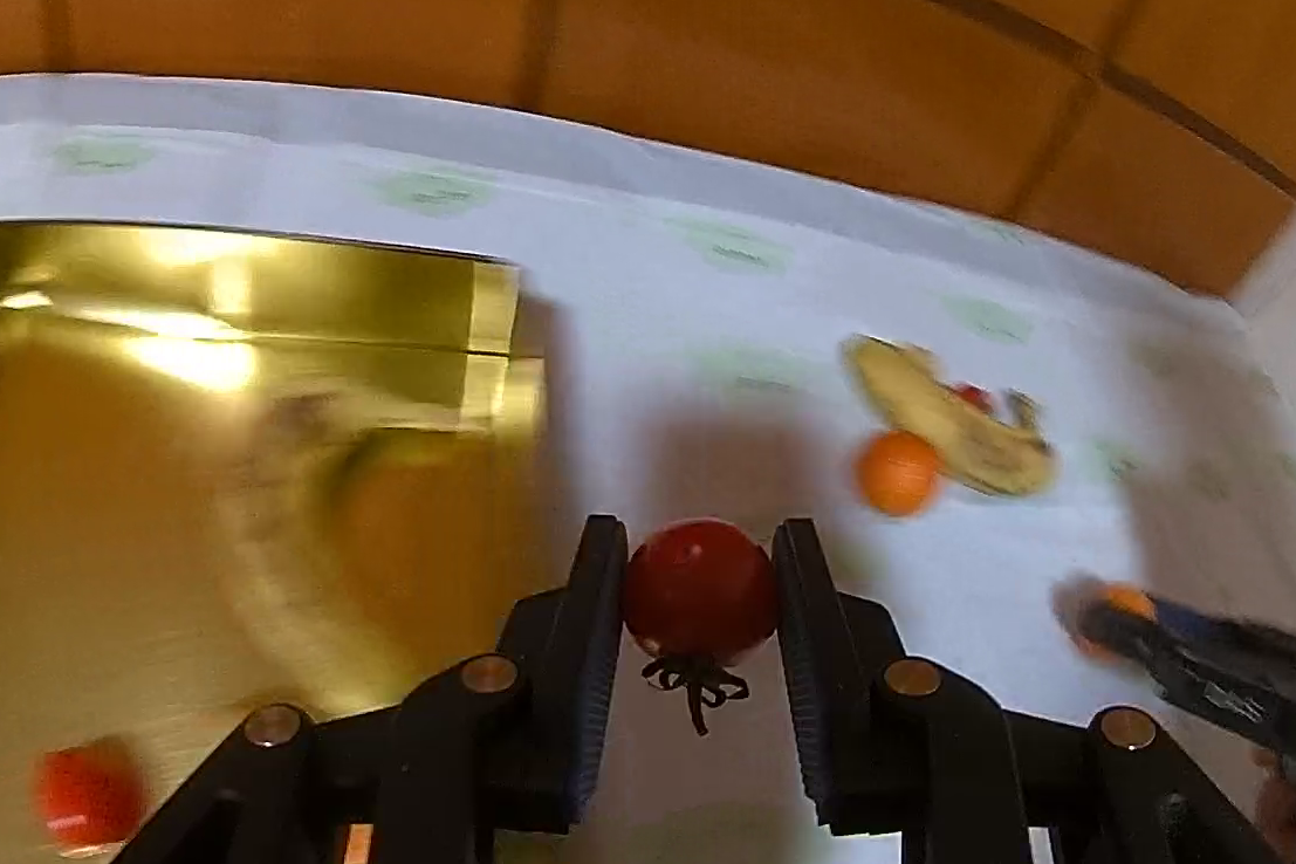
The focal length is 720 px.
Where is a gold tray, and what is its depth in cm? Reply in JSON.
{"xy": [138, 485], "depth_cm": 19.8}
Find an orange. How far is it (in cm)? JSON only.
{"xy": [899, 470], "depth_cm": 28.8}
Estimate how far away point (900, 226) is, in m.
0.486
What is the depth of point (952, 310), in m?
0.436
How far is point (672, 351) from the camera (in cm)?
33.5
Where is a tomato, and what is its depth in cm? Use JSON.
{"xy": [698, 585], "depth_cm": 11.2}
